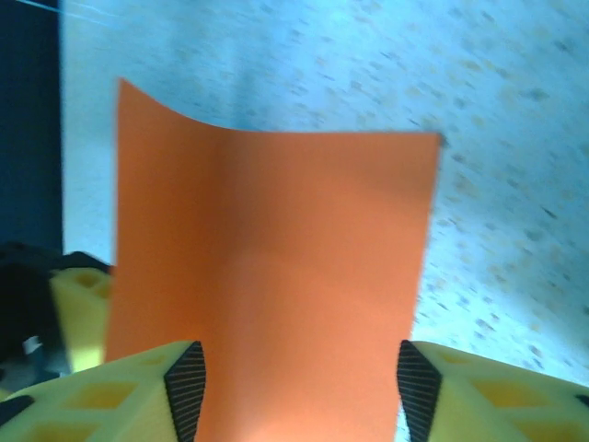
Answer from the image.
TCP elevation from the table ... 6 centimeters.
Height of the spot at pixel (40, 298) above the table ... 10 centimeters.
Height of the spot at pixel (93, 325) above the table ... 8 centimeters.
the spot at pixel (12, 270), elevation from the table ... 10 centimeters.
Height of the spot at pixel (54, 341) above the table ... 9 centimeters.
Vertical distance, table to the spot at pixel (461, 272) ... 0 centimeters.
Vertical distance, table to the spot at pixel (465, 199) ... 0 centimeters.
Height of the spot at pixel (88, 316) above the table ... 8 centimeters.
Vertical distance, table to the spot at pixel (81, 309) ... 8 centimeters.
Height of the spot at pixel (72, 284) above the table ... 8 centimeters.
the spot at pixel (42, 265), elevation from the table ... 9 centimeters.
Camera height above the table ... 12 centimeters.
